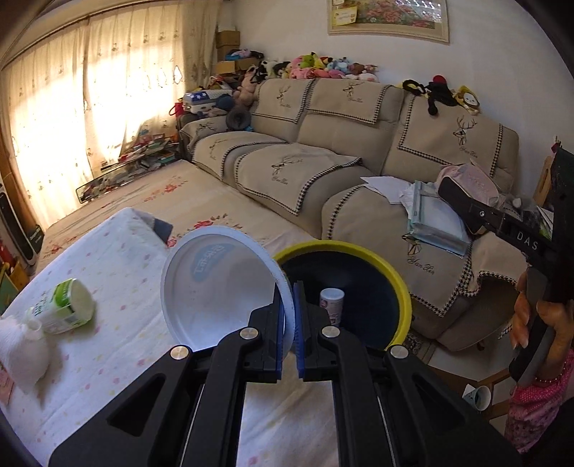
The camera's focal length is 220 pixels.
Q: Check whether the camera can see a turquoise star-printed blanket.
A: no
